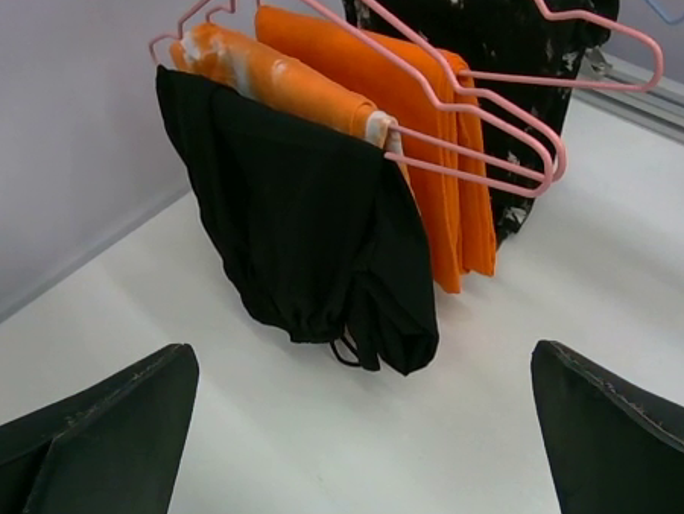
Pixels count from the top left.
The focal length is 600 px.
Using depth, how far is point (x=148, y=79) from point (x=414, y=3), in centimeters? My estimate is 34.1 cm.
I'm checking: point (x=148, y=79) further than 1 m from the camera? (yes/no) no
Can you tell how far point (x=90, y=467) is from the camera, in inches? 3.7 in from the camera.
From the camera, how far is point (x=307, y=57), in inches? It's 21.2 in away.
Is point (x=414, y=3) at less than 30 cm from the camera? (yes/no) no
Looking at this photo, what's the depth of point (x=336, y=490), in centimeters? Point (x=336, y=490) sits about 55.7 cm away.
